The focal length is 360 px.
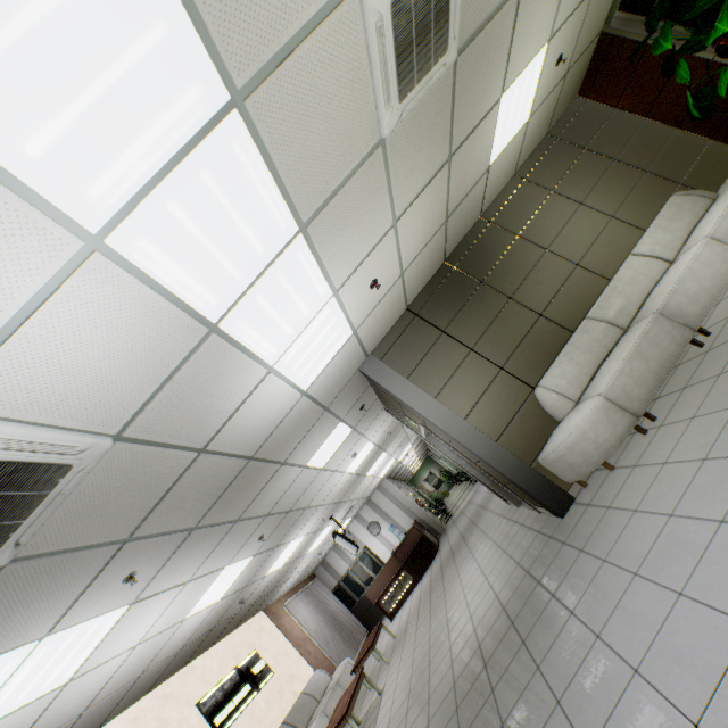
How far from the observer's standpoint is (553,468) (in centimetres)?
451

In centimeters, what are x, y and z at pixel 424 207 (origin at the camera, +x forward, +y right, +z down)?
(421, 70, -181)

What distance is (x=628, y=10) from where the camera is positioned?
529 centimetres

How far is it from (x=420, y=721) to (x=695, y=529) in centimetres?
404

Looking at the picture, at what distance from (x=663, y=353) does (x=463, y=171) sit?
3114mm

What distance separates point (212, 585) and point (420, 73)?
7226 millimetres

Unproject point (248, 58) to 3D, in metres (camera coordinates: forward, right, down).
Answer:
(1.78, -0.57, -1.50)

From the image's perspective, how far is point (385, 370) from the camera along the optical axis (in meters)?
5.45

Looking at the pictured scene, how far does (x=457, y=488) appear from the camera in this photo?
2492cm

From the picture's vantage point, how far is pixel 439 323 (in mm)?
5555

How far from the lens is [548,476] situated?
4.65 meters

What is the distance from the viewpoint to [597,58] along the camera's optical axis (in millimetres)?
5820

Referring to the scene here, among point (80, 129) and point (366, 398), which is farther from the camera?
point (366, 398)

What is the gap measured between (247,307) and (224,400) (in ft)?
3.16

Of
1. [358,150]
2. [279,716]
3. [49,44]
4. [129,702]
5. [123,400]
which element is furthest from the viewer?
[279,716]

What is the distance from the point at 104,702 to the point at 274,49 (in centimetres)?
783

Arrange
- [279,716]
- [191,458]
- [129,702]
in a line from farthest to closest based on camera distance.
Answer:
[279,716] → [129,702] → [191,458]

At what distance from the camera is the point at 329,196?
2.83 metres

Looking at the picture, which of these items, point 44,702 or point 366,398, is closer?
point 44,702

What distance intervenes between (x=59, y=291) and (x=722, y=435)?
4.30m

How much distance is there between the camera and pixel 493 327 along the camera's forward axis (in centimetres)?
539

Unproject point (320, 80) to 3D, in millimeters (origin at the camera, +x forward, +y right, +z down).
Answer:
(2168, -261, -1690)

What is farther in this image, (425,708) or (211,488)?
(425,708)
